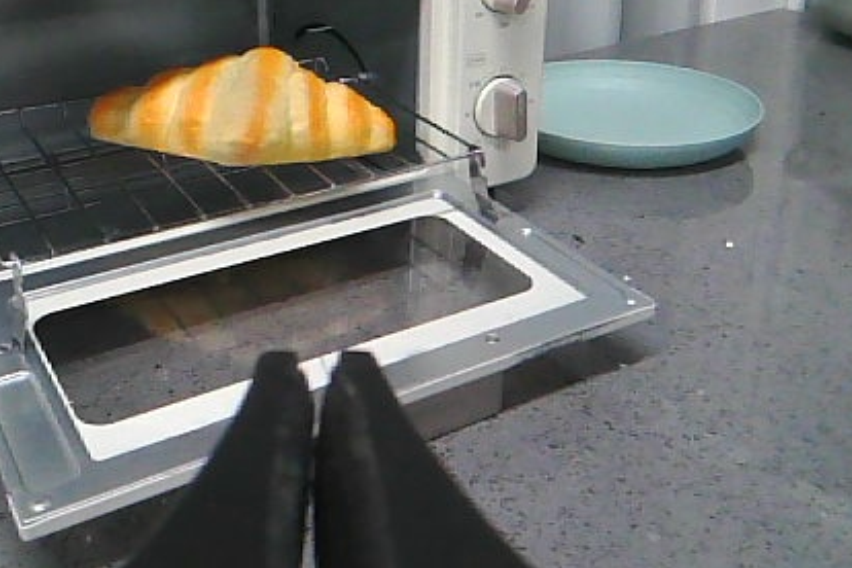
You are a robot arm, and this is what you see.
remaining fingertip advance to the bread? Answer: 36.0 centimeters.
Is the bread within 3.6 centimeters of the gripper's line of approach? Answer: No.
